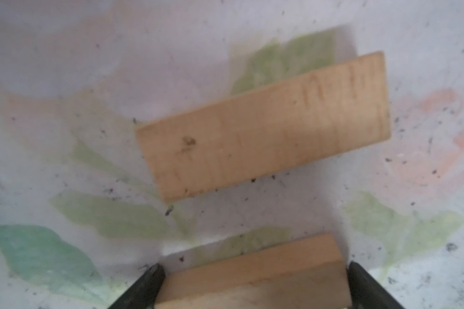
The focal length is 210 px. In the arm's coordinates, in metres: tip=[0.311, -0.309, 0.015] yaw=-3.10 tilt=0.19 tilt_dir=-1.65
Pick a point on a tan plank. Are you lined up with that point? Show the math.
Tan plank: at (253, 289)
Going straight down, the gripper lands at: (254, 279)
Error right in the image ≈ -0.002 m
Error up in the image ≈ 0.007 m, after correcting for the viewing angle (in raw pixels, the point is below the landing spot)
Image right, in the arm's axes = (cos(yaw), sin(yaw)) = (cos(-3.10), sin(-3.10)) = (-0.999, -0.042)
Image up, in the arm's axes = (-sin(yaw), cos(yaw)) = (0.042, -0.999)
Move = error right * image right + error up * image up = -0.002 * (-0.999, -0.042) + 0.007 * (0.042, -0.999) = (0.002, -0.007) m
New position = tip + move = (0.311, -0.309) + (0.002, -0.007) = (0.313, -0.316) m
Distance to move = sqrt(0.002^2 + (-0.007)^2) = 0.007 m
Lined up (within 0.02 m)? 0.007 < 0.02, so yes
